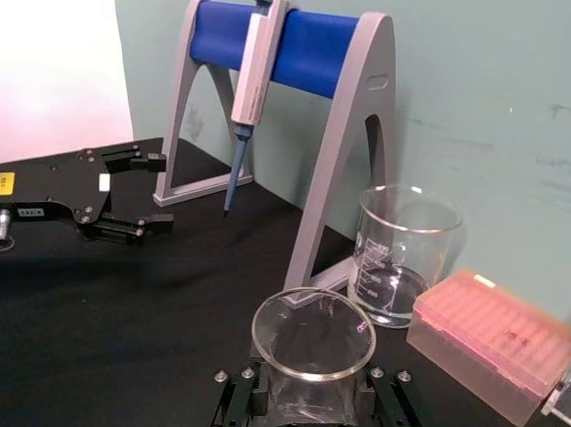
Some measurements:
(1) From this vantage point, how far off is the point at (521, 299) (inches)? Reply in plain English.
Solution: The distance from the camera to the point at (521, 299) is 14.0 in.
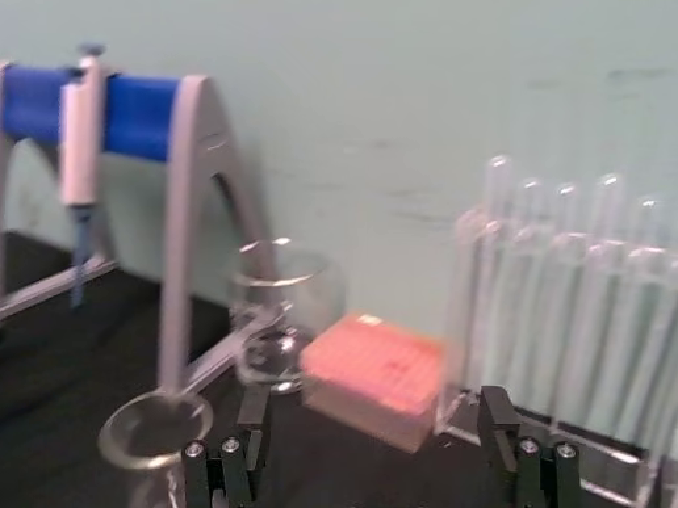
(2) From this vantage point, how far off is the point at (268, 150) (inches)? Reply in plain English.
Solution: The distance from the camera to the point at (268, 150) is 20.0 in.
